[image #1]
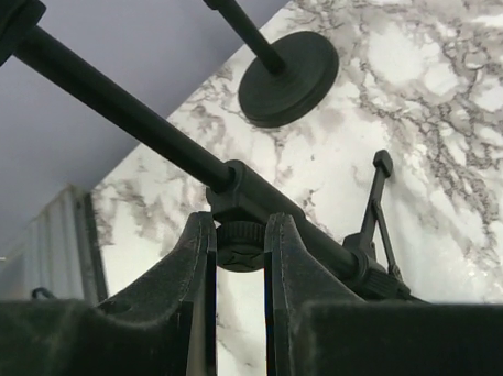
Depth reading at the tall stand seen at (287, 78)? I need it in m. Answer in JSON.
{"estimate_m": 0.401}
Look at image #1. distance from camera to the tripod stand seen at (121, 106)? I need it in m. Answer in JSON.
{"estimate_m": 0.129}
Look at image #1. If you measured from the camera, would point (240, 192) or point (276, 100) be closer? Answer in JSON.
{"estimate": "point (240, 192)"}
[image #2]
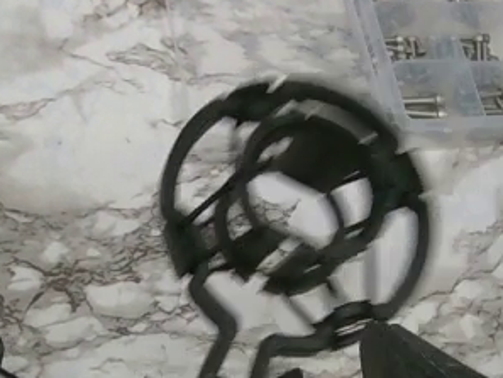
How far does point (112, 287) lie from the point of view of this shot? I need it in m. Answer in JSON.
{"estimate_m": 0.393}
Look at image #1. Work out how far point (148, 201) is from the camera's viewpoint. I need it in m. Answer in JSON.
{"estimate_m": 0.469}
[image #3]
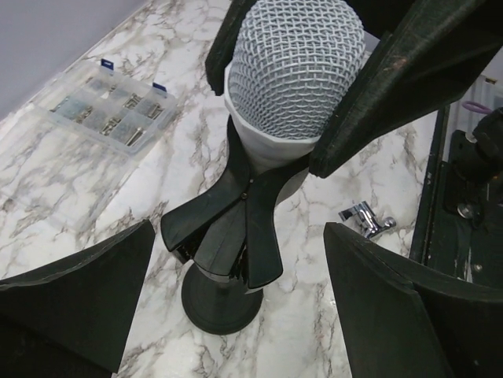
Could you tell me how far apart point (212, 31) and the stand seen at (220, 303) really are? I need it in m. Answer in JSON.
{"estimate_m": 0.595}
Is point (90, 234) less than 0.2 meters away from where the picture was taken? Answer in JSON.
{"estimate": false}
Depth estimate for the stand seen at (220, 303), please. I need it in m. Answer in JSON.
{"estimate_m": 0.400}
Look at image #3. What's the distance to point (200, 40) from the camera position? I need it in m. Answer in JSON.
{"estimate_m": 0.682}
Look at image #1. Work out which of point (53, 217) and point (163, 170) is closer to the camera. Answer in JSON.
{"estimate": "point (163, 170)"}
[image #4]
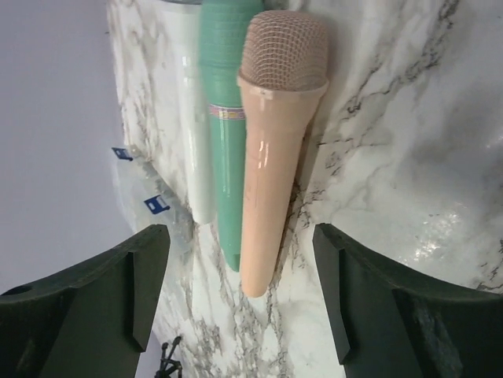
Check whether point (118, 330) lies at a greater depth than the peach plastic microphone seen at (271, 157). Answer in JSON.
{"estimate": false}
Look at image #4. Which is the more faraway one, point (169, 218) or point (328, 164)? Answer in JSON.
{"estimate": "point (169, 218)"}
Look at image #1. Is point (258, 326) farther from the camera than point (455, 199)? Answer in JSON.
{"estimate": true}
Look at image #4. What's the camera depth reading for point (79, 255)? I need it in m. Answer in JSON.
{"estimate_m": 0.658}
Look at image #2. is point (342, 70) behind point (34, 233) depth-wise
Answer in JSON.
{"estimate": true}
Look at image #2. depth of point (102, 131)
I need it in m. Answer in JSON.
{"estimate_m": 0.435}
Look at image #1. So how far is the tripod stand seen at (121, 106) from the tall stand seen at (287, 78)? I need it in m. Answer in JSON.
{"estimate_m": 0.292}
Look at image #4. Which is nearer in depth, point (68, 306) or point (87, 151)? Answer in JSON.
{"estimate": "point (68, 306)"}
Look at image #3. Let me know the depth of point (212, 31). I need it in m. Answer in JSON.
{"estimate_m": 0.700}
